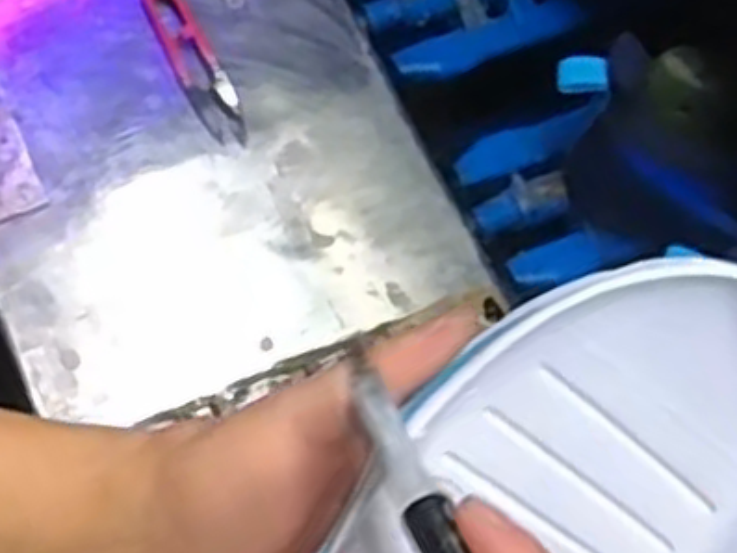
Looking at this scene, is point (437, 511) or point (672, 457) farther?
point (672, 457)

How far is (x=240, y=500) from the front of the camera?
36.7 cm

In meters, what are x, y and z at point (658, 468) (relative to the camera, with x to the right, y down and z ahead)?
(0.085, 0.057, 0.364)

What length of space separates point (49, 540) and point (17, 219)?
9.85 inches

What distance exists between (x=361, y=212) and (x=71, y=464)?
269 mm

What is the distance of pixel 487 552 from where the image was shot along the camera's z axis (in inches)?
11.48

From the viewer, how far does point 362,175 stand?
624 mm

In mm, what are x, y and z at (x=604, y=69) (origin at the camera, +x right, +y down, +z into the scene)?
(110, -97, 601)

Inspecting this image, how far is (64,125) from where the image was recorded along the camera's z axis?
0.613 meters

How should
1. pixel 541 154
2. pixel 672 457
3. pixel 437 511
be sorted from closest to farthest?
pixel 437 511
pixel 672 457
pixel 541 154

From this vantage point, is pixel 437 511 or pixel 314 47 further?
pixel 314 47

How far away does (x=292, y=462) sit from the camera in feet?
1.188

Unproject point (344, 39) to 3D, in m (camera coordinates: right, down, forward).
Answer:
(-0.014, -0.125, 0.659)

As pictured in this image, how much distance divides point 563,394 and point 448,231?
9.98 inches

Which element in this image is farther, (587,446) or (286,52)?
(286,52)

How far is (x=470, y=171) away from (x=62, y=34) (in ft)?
0.758

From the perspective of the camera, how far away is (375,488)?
36.1 cm

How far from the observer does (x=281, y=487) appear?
0.365 meters

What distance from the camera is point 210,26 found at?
65.1cm

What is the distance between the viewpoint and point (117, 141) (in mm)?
613

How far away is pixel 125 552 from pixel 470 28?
42.6cm

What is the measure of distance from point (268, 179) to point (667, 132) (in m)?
0.194

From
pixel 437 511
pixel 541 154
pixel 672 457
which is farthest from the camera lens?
pixel 541 154
